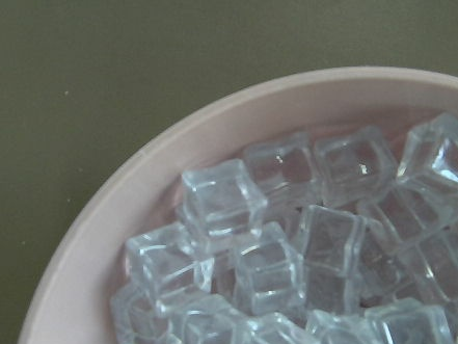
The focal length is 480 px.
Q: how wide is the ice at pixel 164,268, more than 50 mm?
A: no
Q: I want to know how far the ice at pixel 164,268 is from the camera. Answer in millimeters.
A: Relative to the camera, the ice at pixel 164,268 sits at a depth of 160 mm.
